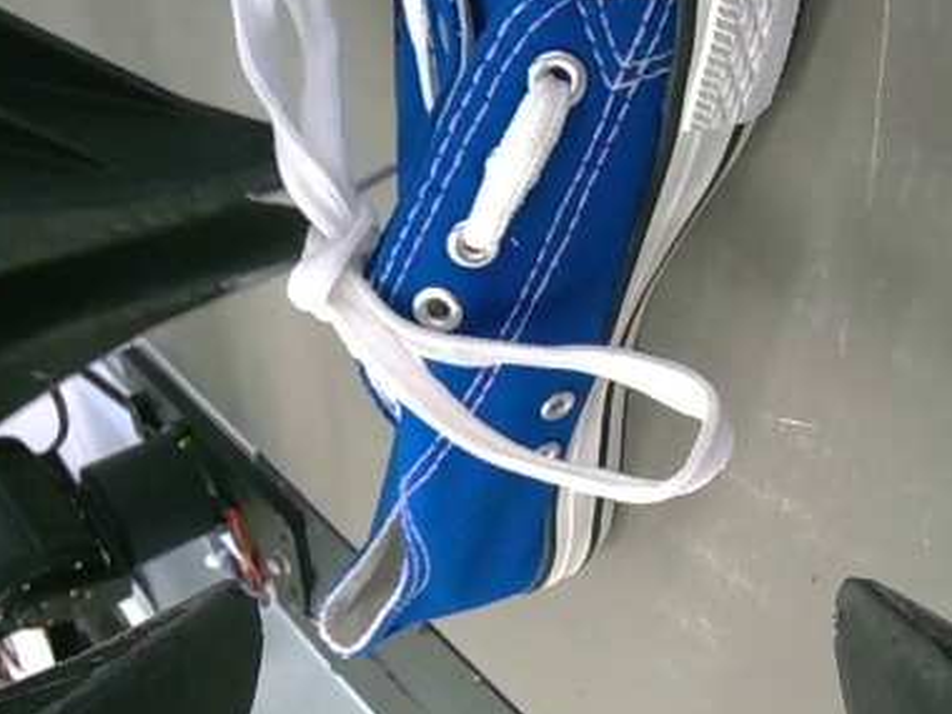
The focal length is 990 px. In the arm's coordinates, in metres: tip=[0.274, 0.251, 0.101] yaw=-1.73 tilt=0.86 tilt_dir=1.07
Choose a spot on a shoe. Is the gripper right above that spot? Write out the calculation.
Shoe: at (597, 31)
Spot straight below the gripper: (872, 399)
Gap right in the image ≈ -0.037 m
Gap up in the image ≈ 0.070 m
Image right, in the arm's axes = (cos(yaw), sin(yaw)) = (cos(-1.73), sin(-1.73)) = (-0.159, -0.987)
Image up, in the arm's axes = (-sin(yaw), cos(yaw)) = (0.987, -0.159)
Move = gap right × image right + gap up × image up = -0.037 × (-0.159, -0.987) + 0.070 × (0.987, -0.159) = (0.075, 0.025) m
New position = tip + move = (0.274, 0.251) + (0.075, 0.025) = (0.349, 0.276) m
Length of the move = √(0.075² + 0.025²) = 0.079 m
Lined up (within 0.02 m)? 0.079 ≥ 0.02, so no
